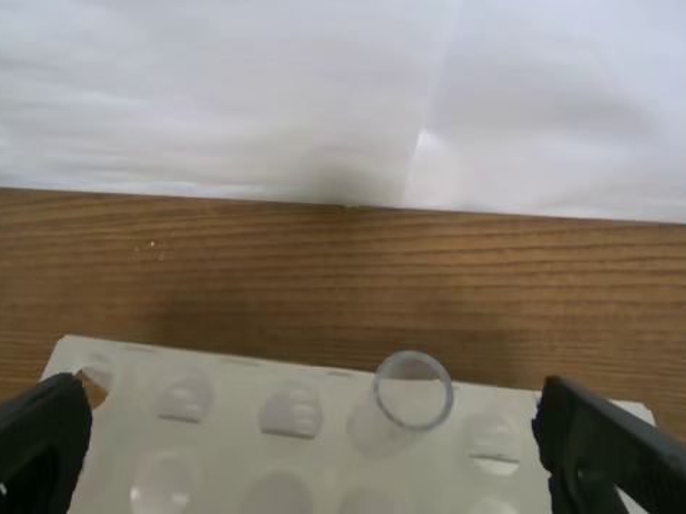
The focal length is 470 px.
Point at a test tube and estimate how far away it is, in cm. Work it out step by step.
Position in the image: (407, 403)
Edges: (373, 380), (425, 432)
Apparent size = sqrt((425 - 373)^2 + (432 - 380)^2) = 74 px
Real size: about 2.0 cm
Depth = focal length * real size / apparent size = 470 * 2.0 / 74 = 12.7 cm
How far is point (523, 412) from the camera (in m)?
0.137
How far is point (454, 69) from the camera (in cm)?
21.2
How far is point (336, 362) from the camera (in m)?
0.240
